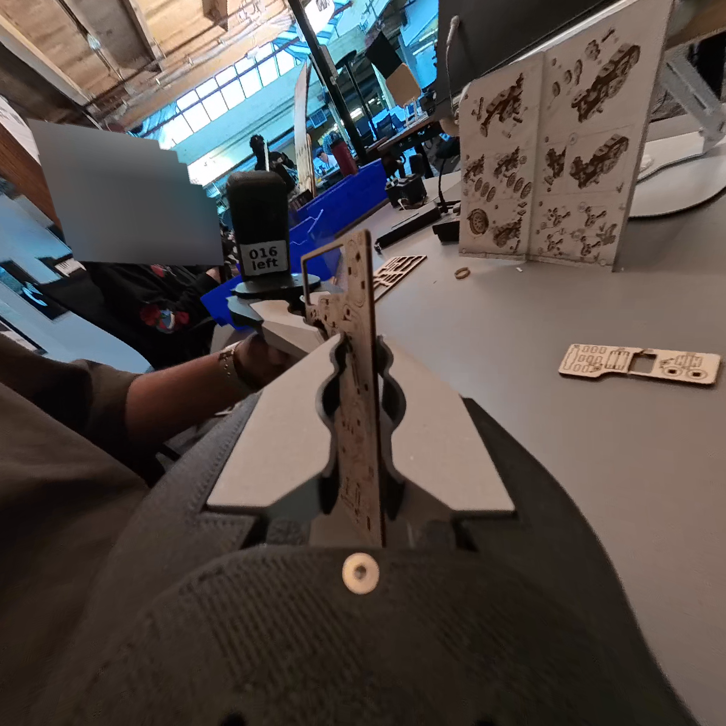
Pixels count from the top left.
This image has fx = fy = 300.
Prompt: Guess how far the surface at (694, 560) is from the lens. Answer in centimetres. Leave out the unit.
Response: 11.6

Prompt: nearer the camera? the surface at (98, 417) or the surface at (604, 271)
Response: surface at (604, 271)

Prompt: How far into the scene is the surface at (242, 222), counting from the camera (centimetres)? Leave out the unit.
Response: 24.2

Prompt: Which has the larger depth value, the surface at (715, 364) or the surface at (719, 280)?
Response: surface at (719, 280)

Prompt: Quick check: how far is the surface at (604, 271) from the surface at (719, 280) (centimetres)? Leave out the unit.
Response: 6.7

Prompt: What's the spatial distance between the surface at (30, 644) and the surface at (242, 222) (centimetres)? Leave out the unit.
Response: 30.6

